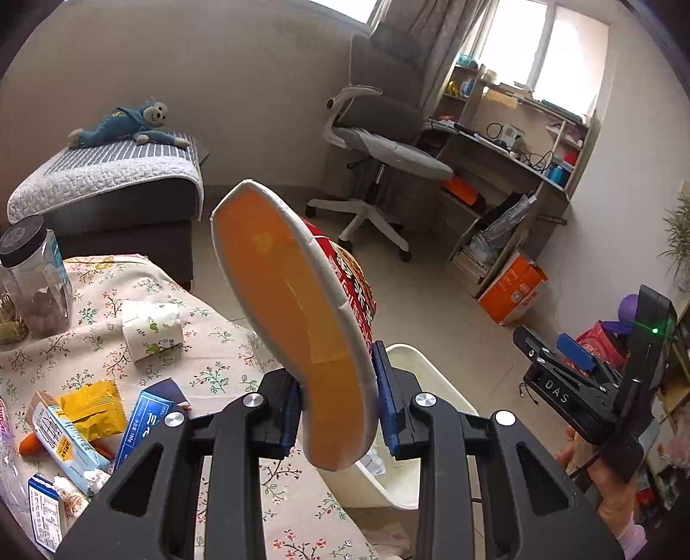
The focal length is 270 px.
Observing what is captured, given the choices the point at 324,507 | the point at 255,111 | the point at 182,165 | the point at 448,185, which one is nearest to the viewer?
the point at 324,507

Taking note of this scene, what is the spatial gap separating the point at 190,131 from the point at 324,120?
670 mm

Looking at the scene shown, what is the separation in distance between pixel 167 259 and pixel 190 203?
6.90 inches

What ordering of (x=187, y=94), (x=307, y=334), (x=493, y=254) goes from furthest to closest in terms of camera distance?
1. (x=493, y=254)
2. (x=187, y=94)
3. (x=307, y=334)

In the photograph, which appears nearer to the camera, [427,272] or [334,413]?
[334,413]

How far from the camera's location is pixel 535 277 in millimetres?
954

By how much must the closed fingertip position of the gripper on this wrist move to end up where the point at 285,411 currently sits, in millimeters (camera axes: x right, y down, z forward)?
(-17, 5, -54)

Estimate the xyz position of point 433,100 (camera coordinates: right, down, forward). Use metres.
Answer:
(0.527, -1.039, 1.160)

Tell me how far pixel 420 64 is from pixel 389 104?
1.402 ft

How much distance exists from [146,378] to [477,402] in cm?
87.1

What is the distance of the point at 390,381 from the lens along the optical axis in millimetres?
87

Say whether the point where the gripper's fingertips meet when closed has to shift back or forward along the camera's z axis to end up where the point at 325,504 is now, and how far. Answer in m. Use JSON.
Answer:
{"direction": "forward", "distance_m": 0.084}

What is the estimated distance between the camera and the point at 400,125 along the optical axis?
114.8cm

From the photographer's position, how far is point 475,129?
1363 millimetres

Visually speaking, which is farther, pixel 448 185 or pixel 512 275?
pixel 448 185

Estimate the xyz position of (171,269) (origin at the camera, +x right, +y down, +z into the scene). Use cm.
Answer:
(-45.9, -4.2, 62.5)

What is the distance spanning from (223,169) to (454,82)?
5.182 ft

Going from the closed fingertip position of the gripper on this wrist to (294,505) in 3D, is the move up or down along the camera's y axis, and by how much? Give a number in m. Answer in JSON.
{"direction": "down", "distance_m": 0.198}

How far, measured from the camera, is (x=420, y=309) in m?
1.007

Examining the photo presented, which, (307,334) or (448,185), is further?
(448,185)

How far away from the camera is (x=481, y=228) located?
3.876ft

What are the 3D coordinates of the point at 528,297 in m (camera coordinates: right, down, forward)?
(0.870, 0.058, 1.003)

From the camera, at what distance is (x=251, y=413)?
70mm

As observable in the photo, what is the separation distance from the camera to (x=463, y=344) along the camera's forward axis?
925 millimetres

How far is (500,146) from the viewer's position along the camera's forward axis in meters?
0.946

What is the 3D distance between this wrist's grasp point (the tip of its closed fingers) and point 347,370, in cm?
5.1

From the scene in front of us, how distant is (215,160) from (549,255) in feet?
5.707
